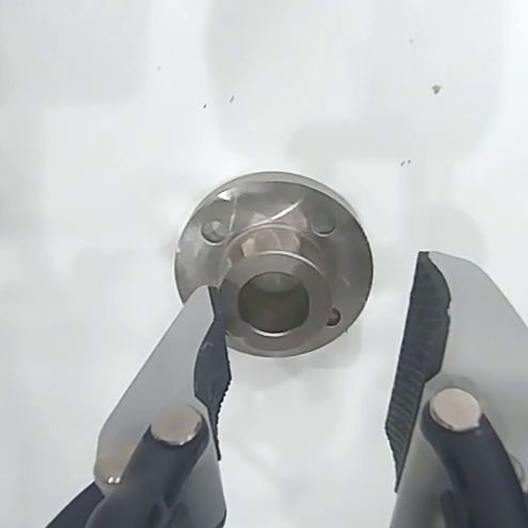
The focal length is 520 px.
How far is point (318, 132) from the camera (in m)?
0.134
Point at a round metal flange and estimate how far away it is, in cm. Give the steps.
Pixel: (282, 250)
Edge pixels: (208, 195), (344, 330)
Size in pixels = sqrt((344 - 208)^2 + (330 - 195)^2) = 192 px
Actual size ≈ 5.3 cm
Depth = focal length * actual size / size in pixels = 520 * 5.3 / 192 = 14.4 cm
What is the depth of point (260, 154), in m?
0.136
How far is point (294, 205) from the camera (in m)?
0.137
